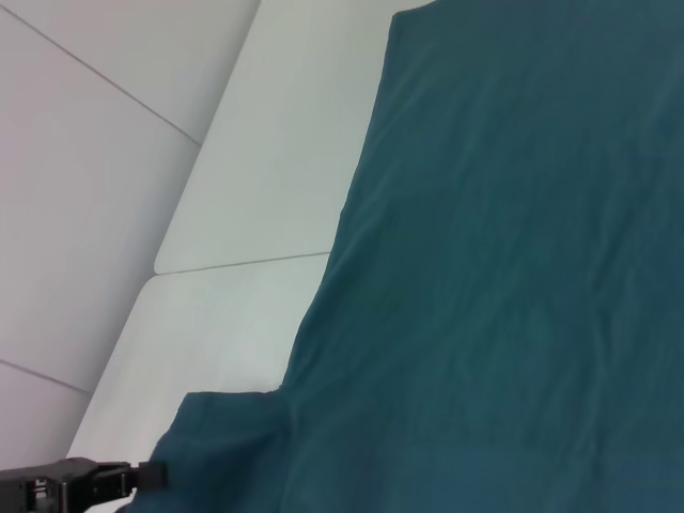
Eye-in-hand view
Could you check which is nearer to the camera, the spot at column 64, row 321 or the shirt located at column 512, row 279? the shirt located at column 512, row 279
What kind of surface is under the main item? A smooth white surface with seams
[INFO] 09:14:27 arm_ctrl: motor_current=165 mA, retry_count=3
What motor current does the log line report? 165 mA
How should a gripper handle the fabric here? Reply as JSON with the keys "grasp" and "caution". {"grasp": "pinch a loose edge or fold of the fabric", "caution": "move slowly so it doesn't slip or bunch up"}
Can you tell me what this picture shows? A dark teal piece of fabric, which looks like a garment, is spread over a white panelled surface, with part of a black gripper at the lower left.
